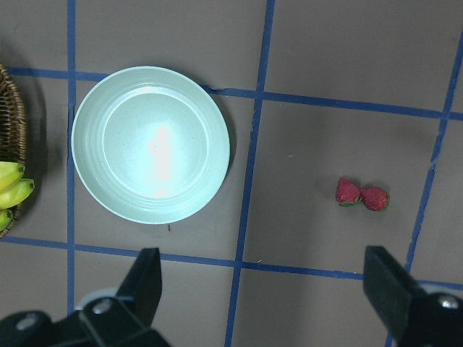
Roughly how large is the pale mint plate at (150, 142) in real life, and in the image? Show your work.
Real span ~ 19.8 cm
Edge pixels: (150, 66), (150, 223)
Apparent span = 223 - 66 = 157 px
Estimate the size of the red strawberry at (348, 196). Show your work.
Real span ~ 3.2 cm
Edge pixels: (348, 181), (348, 205)
Apparent span = 205 - 181 = 24 px
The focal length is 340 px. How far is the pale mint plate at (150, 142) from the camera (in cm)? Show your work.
Depth = focal length * real span / apparent span = 340 * 19.8 / 157 = 42.9 cm
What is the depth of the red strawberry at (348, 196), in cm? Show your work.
Depth = focal length * real span / apparent span = 340 * 3.2 / 24 = 45.3 cm
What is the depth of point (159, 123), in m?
0.434
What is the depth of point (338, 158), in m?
0.446
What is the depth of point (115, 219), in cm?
47.0
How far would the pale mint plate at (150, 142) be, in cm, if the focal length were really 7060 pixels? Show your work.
Depth = focal length * real span / apparent span = 7060 * 19.8 / 157 = 890.4 cm
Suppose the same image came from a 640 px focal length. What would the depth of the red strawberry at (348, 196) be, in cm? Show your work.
Depth = focal length * real span / apparent span = 640 * 3.2 / 24 = 85.3 cm
